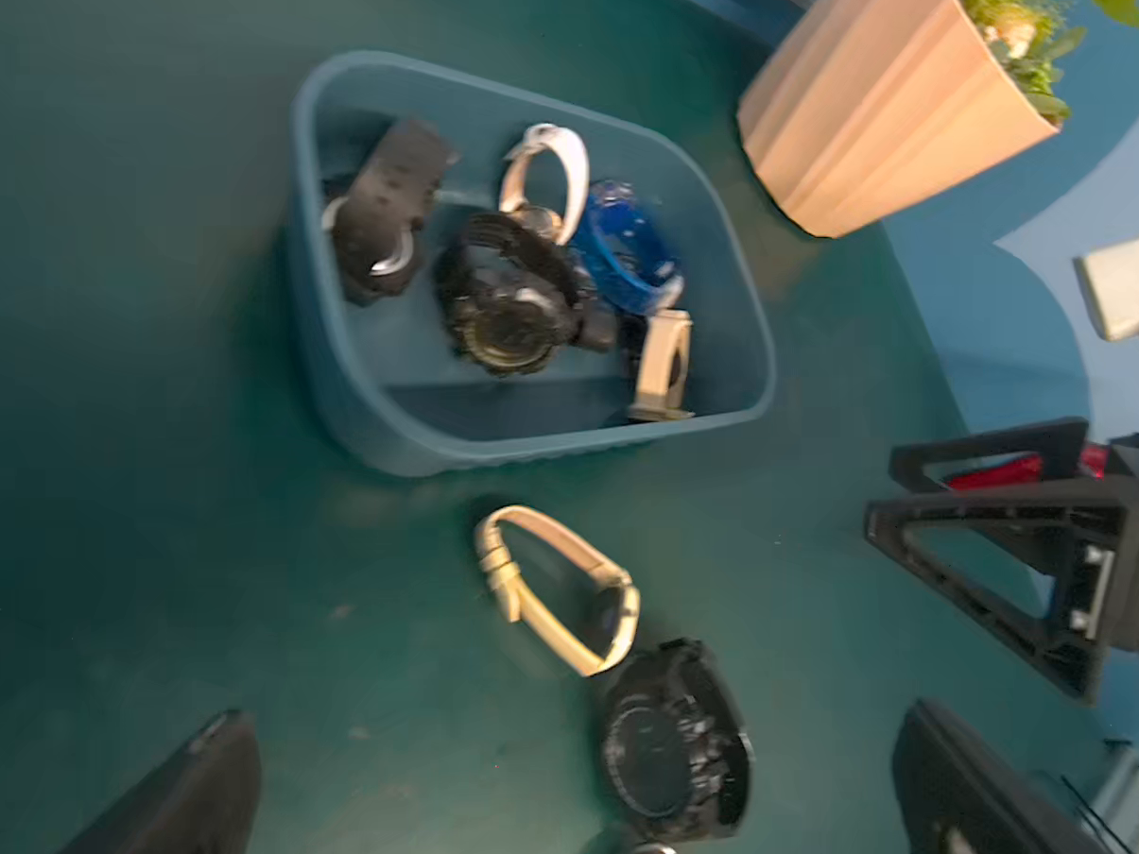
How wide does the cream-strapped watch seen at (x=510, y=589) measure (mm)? 42 millimeters
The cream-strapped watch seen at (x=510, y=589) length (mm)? 77 millimeters
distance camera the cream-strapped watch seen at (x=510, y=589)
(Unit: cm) 25.7 centimeters
